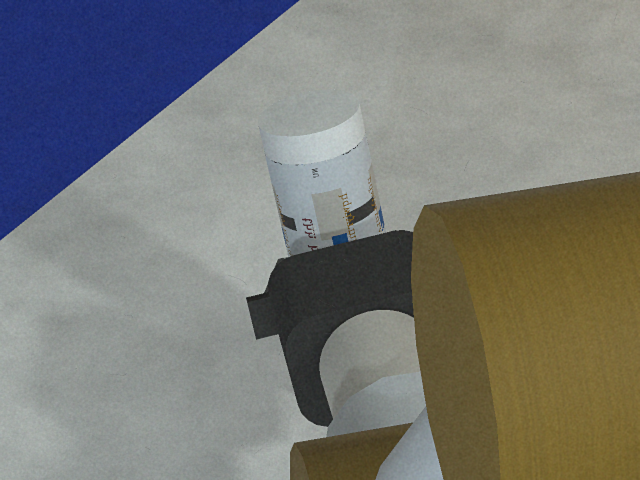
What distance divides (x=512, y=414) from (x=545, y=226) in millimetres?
51

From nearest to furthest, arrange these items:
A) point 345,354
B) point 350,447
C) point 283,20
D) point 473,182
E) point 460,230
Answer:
1. point 460,230
2. point 350,447
3. point 345,354
4. point 473,182
5. point 283,20

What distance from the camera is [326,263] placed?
1.003 m

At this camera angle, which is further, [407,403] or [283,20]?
[283,20]

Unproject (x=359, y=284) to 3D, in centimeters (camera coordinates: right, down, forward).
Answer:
(1.8, 2.0, 98.0)

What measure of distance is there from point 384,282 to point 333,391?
0.065 meters

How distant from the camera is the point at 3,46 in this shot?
321.5 centimetres

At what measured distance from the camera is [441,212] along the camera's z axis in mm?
555

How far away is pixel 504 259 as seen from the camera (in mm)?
533

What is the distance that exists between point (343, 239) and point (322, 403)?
0.324 feet

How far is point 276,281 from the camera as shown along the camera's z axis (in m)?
1.008

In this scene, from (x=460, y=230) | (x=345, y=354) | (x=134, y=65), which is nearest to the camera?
(x=460, y=230)

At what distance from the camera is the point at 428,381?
1.977ft

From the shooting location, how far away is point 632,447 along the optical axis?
1.741ft

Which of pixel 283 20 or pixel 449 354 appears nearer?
pixel 449 354

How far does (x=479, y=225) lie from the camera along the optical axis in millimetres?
545

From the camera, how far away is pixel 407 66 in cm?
141.2

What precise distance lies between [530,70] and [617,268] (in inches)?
34.53

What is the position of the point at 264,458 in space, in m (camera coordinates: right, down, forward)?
(-0.028, 0.111, 1.101)

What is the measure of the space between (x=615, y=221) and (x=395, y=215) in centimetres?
73.0

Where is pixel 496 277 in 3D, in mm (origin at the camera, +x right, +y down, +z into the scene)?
(43, 9, 531)

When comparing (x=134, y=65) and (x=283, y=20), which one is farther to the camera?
(x=134, y=65)

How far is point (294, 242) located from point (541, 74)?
0.388 meters
